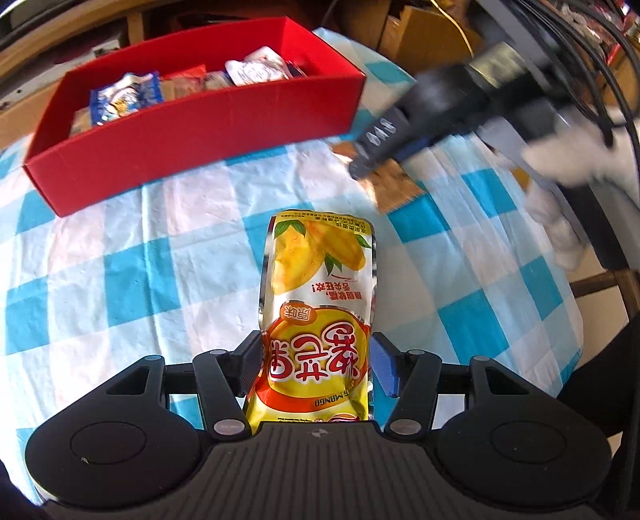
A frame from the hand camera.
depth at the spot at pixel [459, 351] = 189 mm.
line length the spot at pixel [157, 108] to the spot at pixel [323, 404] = 203 mm.
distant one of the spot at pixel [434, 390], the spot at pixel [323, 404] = The spot at pixel [323, 404].
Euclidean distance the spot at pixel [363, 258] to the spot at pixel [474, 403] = 122 mm.
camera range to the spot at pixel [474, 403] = 67 mm.
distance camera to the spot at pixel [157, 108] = 155 mm.
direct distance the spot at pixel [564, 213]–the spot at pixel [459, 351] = 118 mm.
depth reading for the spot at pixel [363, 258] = 181 mm.
